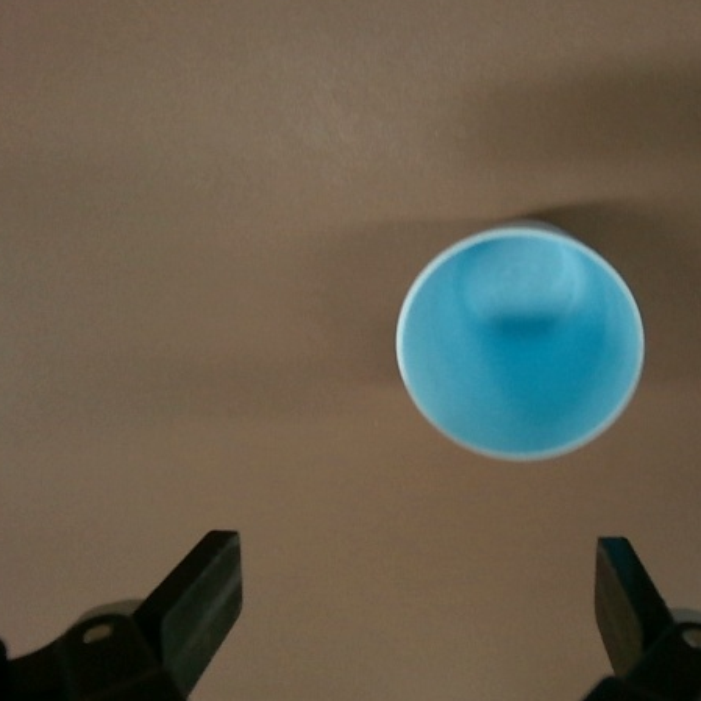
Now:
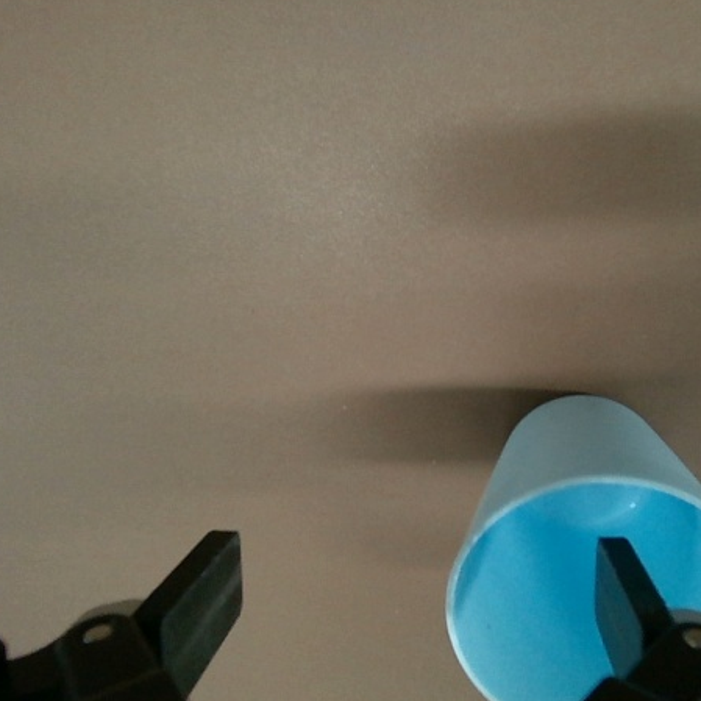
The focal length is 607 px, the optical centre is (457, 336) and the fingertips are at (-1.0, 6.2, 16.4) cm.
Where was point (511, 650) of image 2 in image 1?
[452, 394]
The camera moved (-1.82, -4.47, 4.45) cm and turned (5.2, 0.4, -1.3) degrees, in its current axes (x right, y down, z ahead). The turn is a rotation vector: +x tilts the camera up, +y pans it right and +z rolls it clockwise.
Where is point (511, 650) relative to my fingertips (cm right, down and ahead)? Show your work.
Same point in image 1: (452, 394)
Lens distortion: small
With the camera's turn undone = (452, 394) rotated by (-5.2, -0.4, 1.3) degrees = (446, 450)
Disparity in y = 450 - 650 = -200 px
Pixels from centre = 450 - 336 = 114 px
Depth = (focal length * move down - pixels from centre * move ahead) / disparity = (607 * (-4.47) - 114 * 4.45) / (-200) = (-2713.29 - 507.3) / (-200) = -3220.59 / (-200) = 16.1 cm
Right of the camera = (x - centre x) * depth / focal length = (511 - 457) * 16.1 / 607 = 1.4 cm
Down from the camera = (y - centre y) * depth / focal length = (650 - 336) * 16.1 / 607 = 8.3 cm
Offset = (right, down, depth) - fingertips = (1.4, 8.3, 16.1) - (-1.0, 6.2, 16.4) = (2.4, 2.1, -0.3) cm
Between the fingers? no
